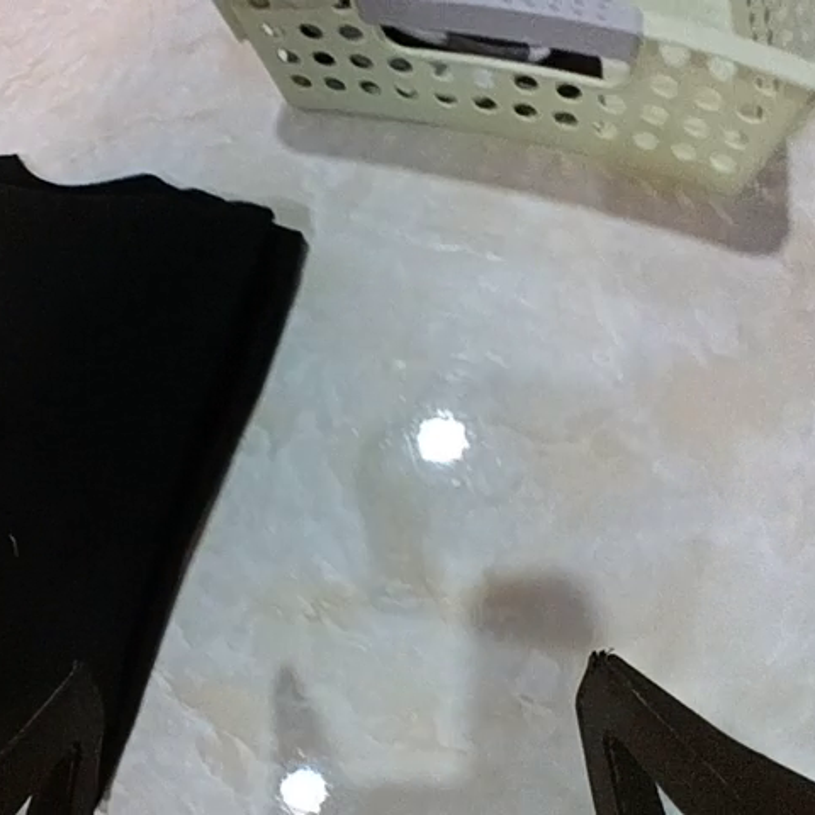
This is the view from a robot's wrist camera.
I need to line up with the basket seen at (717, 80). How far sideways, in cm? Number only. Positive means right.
10.9
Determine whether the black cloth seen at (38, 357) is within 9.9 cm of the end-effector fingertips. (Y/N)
N
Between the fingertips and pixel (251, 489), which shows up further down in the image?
the fingertips
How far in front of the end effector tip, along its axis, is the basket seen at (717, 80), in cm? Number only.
8.7
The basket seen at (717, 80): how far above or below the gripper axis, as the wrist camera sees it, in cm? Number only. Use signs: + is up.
12.0
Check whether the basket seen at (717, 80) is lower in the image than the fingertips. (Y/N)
N
